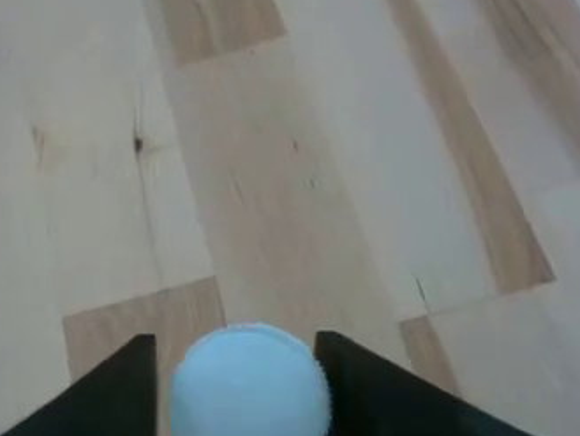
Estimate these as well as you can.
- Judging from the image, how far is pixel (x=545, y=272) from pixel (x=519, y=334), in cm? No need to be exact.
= 2
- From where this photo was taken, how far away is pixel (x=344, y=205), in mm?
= 173
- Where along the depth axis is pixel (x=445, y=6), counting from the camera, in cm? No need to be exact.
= 20
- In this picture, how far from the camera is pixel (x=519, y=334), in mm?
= 158
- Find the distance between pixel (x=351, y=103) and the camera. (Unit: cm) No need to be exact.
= 19
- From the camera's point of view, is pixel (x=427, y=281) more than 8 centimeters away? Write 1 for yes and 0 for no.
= 1
